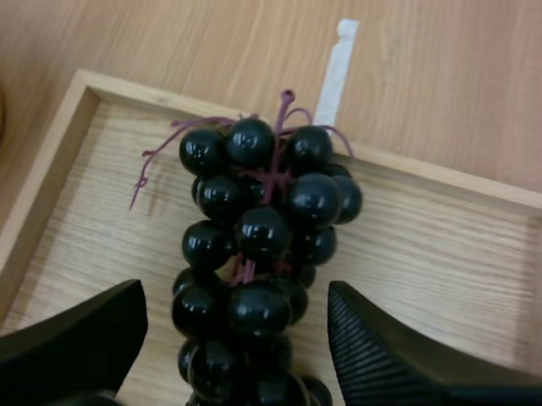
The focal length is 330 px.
Query: How far off is point (517,66) from whoever took this picture? Use centimeters. Digits only.
Result: 19.7
Query: How far off is point (113,331) from whoever took this picture? Use centimeters. Digits only.
Result: 9.5
Query: How far off is point (389,172) from whoever took this picture? Use centimeters. Digits only.
Result: 16.4
Query: How far off is point (172,64) from whoever took this picture? Use centimeters. Digits only.
Result: 19.5
Query: How far off is point (214,40) from whoever took this picture? Use centimeters. Digits only.
Result: 19.9
Query: How far off is point (155,189) from whoever took this picture? Use centimeters. Digits only.
Result: 16.9
